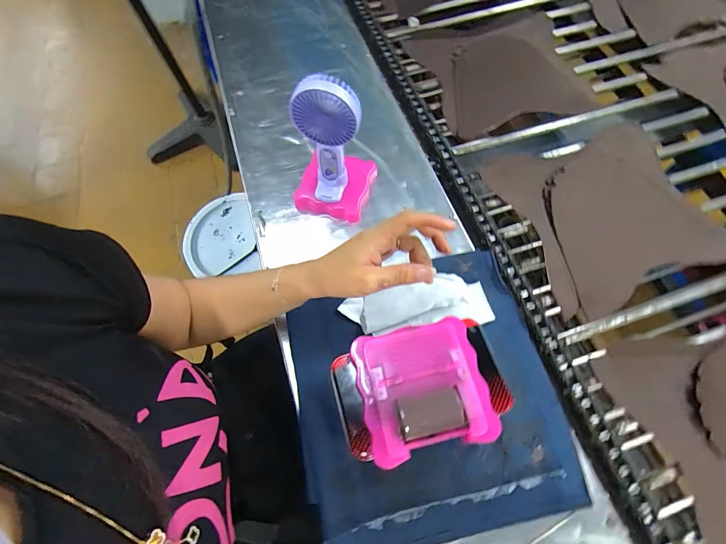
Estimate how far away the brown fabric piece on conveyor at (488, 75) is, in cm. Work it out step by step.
Edges: (403, 41), (598, 105)
True size ≈ 40.2 cm
Size in the image = √((598 - 403)² + (105 - 41)²) = 205 px
Focal length ≈ 340 px
Distance from the camera = focal length · true size / size in the image = 340 · 40.2 / 205 = 66.7 cm
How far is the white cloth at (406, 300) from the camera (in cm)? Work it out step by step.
Edges: (338, 311), (486, 296)
True size ≈ 19.2 cm
Size in the image = √((486 - 338)² + (311 - 296)²) = 149 px
Distance from the camera = focal length · true size / size in the image = 340 · 19.2 / 149 = 43.8 cm
